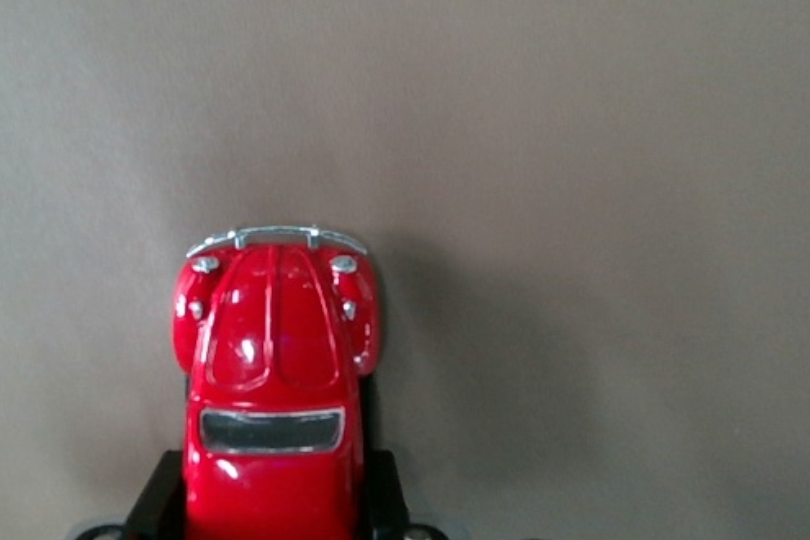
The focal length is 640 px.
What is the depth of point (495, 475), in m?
0.16
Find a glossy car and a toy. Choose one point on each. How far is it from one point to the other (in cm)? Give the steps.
Glossy car: pixel (275, 318), depth ~ 13.4 cm
Toy: pixel (280, 516), depth ~ 12.6 cm
Gap across the image ~ 3.9 cm
Depth gap = 13.4 - 12.6 = 0.8 cm
Distance = sqrt(gap across the image**2 + depth gap**2) = sqrt(3.9**2 + 0.8**2) = 4.0 cm
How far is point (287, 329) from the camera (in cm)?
13.3
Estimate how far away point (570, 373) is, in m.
0.16
